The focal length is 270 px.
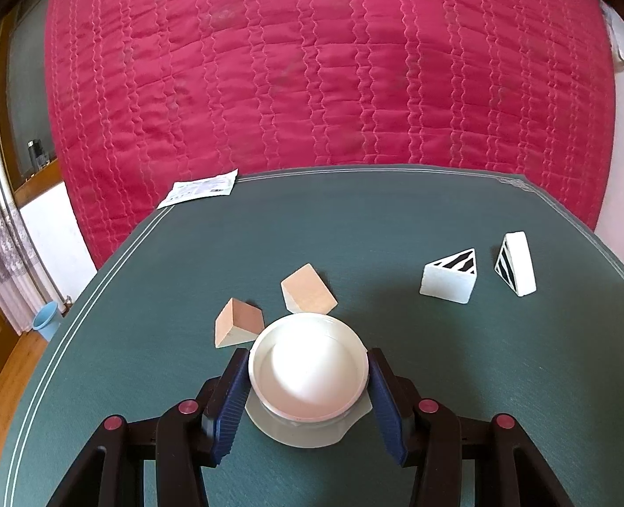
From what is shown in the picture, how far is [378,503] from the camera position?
0.292 ft

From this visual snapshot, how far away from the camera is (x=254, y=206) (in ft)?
1.270

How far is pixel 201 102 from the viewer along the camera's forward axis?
0.474 meters

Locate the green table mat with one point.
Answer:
[396, 220]

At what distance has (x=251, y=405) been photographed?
10.8cm

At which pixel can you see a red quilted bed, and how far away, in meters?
(330, 70), 0.448 meters

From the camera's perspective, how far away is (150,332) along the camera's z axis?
0.201 m

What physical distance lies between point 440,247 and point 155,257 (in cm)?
33.5

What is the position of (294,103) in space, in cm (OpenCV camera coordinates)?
(-3.5, -29.9, 48.4)

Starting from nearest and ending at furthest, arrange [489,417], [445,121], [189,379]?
[489,417], [189,379], [445,121]

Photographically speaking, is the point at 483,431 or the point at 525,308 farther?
the point at 525,308

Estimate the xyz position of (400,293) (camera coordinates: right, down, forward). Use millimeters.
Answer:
(73, 32, 215)

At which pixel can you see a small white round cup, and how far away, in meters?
(308,368), 0.106 meters

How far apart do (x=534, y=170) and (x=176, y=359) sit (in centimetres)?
81.4

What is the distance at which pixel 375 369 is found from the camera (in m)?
0.098

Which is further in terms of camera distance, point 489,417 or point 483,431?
point 489,417

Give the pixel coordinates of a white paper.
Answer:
(201, 188)

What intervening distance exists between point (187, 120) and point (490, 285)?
23.71 inches

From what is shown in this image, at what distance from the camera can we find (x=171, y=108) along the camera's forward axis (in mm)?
476

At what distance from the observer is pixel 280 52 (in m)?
0.428

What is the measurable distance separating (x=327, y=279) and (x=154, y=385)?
0.168m
